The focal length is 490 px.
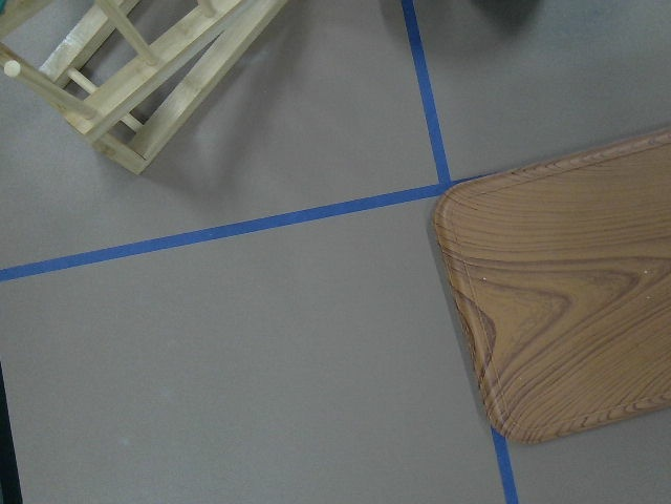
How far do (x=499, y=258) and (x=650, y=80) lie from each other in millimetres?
206

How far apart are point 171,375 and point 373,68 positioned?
0.31 m

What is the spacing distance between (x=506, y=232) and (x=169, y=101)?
0.982 feet

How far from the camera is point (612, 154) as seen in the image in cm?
40.0

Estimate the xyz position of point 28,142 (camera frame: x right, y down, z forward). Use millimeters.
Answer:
(-268, -98, 424)

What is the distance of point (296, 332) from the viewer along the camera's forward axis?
1.338 feet

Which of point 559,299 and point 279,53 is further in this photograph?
point 279,53

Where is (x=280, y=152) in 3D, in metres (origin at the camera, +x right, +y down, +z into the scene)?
(-0.048, -0.088, 0.419)

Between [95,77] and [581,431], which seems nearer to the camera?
[581,431]

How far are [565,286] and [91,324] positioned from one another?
0.39m

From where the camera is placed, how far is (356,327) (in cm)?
40.7

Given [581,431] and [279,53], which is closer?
[581,431]

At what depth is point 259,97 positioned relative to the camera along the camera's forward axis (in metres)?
0.42

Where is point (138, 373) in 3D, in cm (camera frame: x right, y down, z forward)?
(-16.5, 9.9, 40.8)

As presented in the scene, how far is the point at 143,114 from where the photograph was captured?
42.2 centimetres

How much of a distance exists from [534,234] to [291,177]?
20.6cm

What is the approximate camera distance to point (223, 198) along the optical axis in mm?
417

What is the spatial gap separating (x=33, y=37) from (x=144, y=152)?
0.16 meters

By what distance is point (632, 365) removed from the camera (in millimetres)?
389

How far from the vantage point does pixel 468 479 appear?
1.298ft

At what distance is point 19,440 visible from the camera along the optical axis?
40.6cm
